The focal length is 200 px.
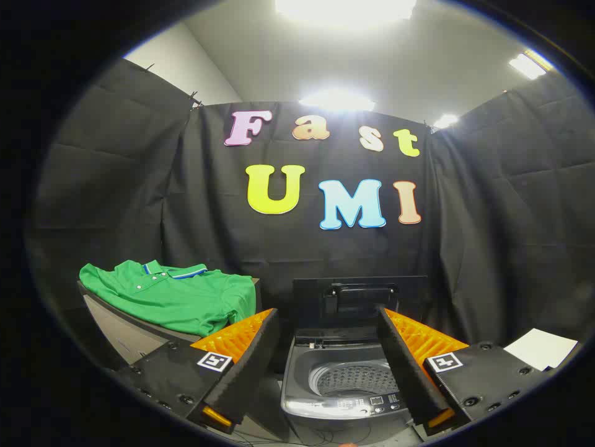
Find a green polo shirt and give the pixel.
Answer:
(180, 295)

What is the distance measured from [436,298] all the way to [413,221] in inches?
22.92

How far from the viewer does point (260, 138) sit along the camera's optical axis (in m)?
1.16

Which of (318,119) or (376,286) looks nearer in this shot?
(376,286)

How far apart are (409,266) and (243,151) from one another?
1.25m

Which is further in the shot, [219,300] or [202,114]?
[202,114]

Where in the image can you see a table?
(117, 329)

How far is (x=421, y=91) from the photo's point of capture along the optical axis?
175.4cm

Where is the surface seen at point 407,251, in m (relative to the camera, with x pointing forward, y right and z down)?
(1.038, 0.629, 0.181)

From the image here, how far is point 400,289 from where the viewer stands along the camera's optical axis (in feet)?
1.47

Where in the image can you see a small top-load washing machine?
(347,385)

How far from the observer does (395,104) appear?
7.170 feet

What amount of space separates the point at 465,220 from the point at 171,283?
4.380ft

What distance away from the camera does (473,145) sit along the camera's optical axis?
84.3cm

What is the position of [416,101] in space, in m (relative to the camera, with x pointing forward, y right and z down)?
(1.980, 1.531, -2.018)

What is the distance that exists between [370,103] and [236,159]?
7.763 ft

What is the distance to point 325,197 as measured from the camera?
1.09 m

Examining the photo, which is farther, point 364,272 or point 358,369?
point 364,272

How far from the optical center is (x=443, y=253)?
35.35 inches

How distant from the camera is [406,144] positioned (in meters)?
1.20
